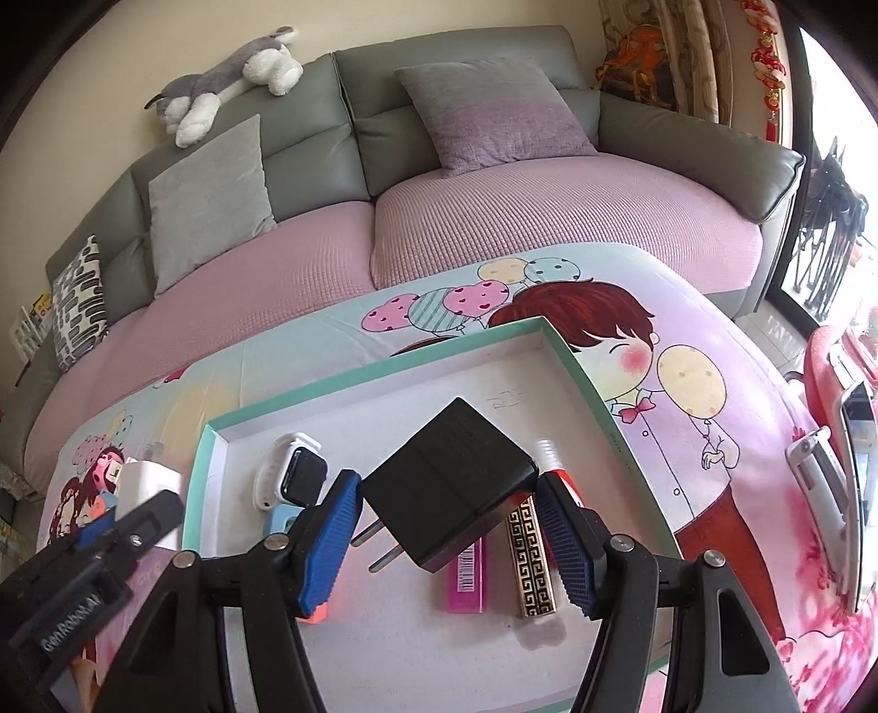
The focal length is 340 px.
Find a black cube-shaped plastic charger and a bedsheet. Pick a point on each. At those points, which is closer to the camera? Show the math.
Black cube-shaped plastic charger: at (459, 476), depth: about 10.5 cm
Bedsheet: at (705, 412), depth: about 18.0 cm
Comparison: 10.5 < 18.0
Closer: black cube-shaped plastic charger
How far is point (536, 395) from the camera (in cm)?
22.7
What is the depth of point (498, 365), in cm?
24.9
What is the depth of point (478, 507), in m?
0.098
